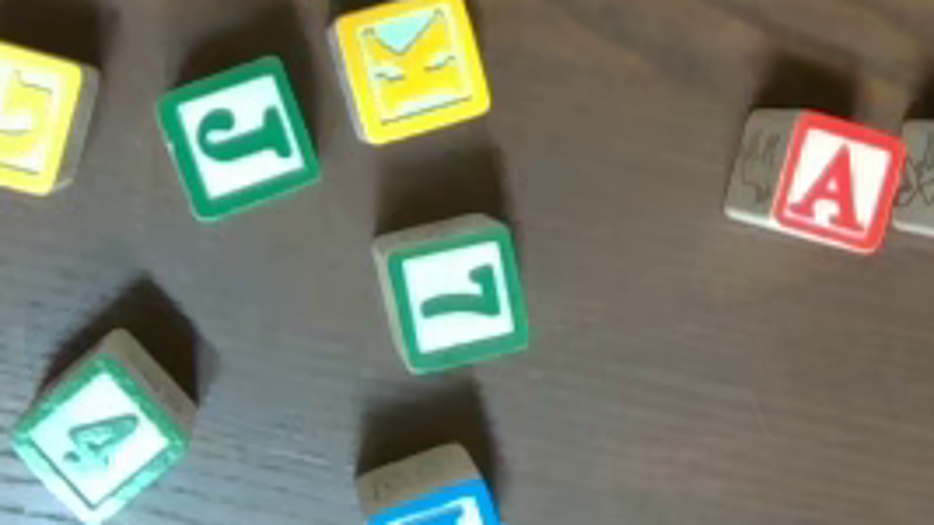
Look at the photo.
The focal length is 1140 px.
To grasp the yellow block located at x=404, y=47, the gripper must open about 3.1 cm.
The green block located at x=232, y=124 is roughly 2.9 cm across.
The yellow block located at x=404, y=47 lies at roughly 25.8 cm from the camera.
